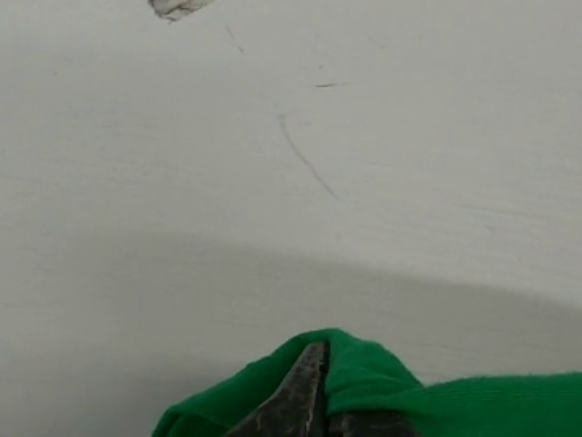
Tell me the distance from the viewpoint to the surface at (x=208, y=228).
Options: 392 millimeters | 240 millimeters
240 millimeters
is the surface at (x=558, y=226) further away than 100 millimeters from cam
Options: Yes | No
Yes
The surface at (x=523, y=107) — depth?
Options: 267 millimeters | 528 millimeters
267 millimeters
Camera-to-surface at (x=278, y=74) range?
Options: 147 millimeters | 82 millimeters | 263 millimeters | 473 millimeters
263 millimeters
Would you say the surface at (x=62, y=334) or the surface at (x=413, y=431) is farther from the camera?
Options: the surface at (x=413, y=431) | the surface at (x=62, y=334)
the surface at (x=62, y=334)
